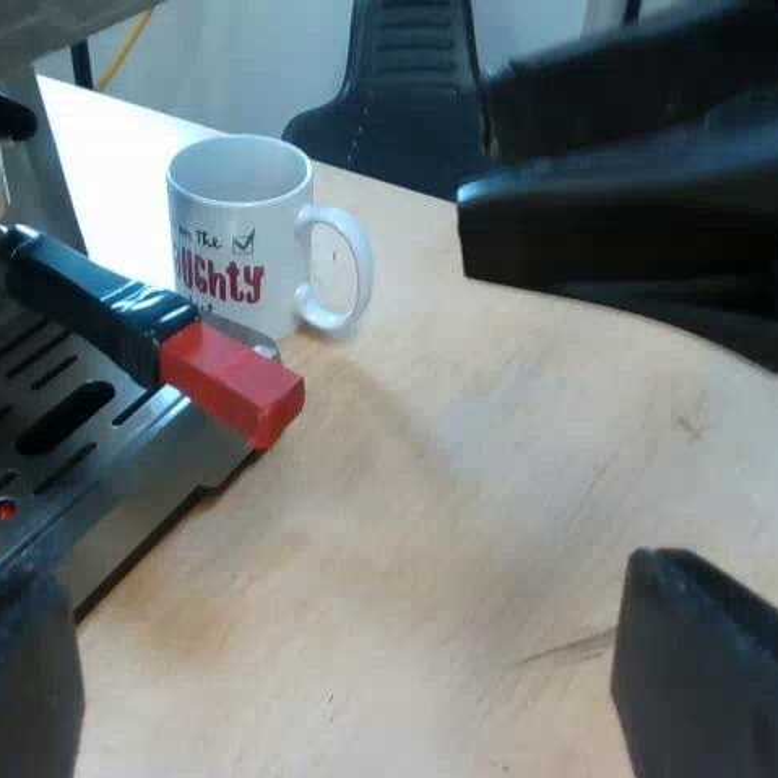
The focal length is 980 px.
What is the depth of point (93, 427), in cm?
43.2
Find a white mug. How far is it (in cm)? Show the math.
Pixel: (244, 211)
Edge pixels: (262, 137), (279, 336)
Span in the image = √((279 - 262)² + (336 - 137)²) = 200 px
Physical span ≈ 11.4 cm
Distance = focal length × physical span / span in the image = 980 × 11.4 / 200 = 55.9 cm
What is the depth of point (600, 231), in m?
0.212
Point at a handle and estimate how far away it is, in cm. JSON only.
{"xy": [121, 315], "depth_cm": 31.8}
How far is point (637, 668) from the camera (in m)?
0.113
